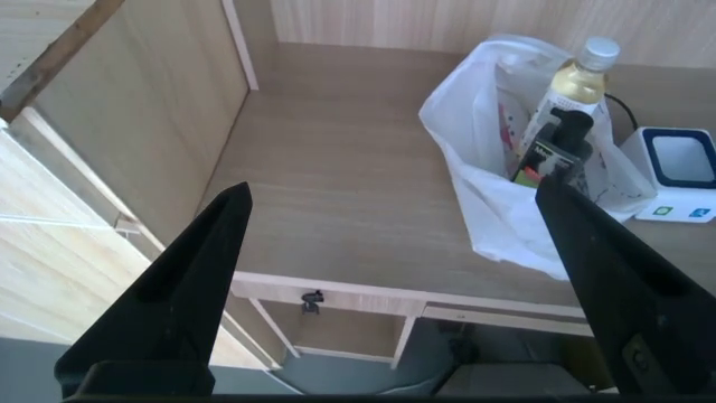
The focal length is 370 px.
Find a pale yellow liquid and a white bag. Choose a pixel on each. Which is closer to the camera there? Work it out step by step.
Pale yellow liquid: pixel (577, 83), depth ≈ 41.7 cm
White bag: pixel (493, 88), depth ≈ 53.8 cm
Comparison: 41.7 < 53.8
Answer: pale yellow liquid
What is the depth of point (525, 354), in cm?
105.3
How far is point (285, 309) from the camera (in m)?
0.83
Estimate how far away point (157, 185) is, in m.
0.40
